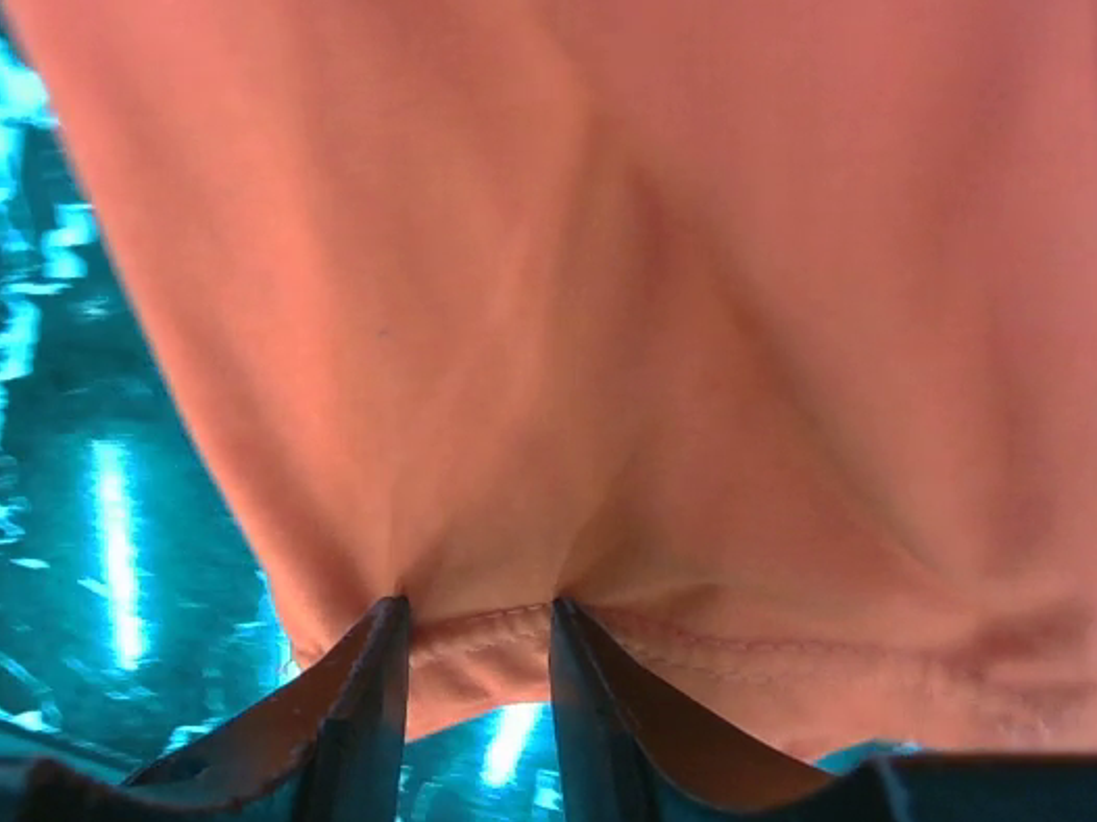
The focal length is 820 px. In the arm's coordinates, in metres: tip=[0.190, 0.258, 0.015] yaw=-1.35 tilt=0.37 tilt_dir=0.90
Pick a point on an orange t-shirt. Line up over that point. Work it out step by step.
Orange t-shirt: pixel (643, 313)
Spot straight below the gripper: (474, 616)
Offset right in the image ≈ 0.025 m
Offset up in the image ≈ 0.058 m
Image right, in the arm's axes = (cos(yaw), sin(yaw)) = (cos(-1.35), sin(-1.35)) = (0.219, -0.976)
Image up, in the arm's axes = (-sin(yaw), cos(yaw)) = (0.976, 0.219)
Move = offset right × image right + offset up × image up = 0.025 × (0.219, -0.976) + 0.058 × (0.976, 0.219) = (0.062, -0.012) m
Goal = tip + move = (0.190, 0.258) + (0.062, -0.012) = (0.252, 0.246) m
Length of the move = √(0.062² + (-0.012)²) = 0.063 m
Lined up already (within 0.02 m)? 0.063 ≥ 0.02, so no
